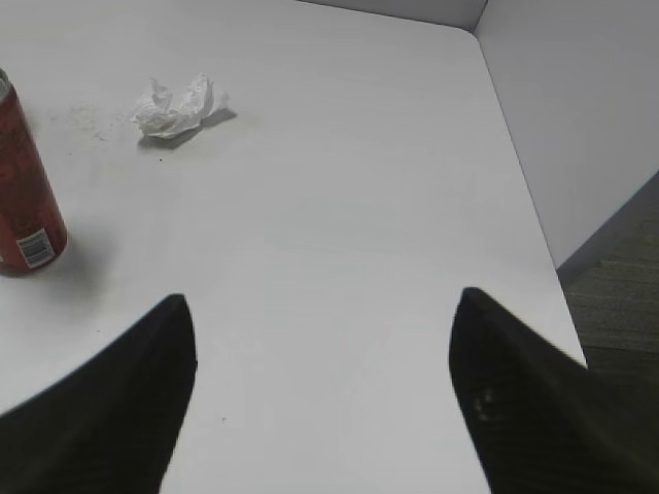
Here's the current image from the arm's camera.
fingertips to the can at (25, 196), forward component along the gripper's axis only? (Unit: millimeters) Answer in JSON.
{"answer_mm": 196}
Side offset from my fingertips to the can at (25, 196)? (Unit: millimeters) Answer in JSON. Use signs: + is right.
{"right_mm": -180}
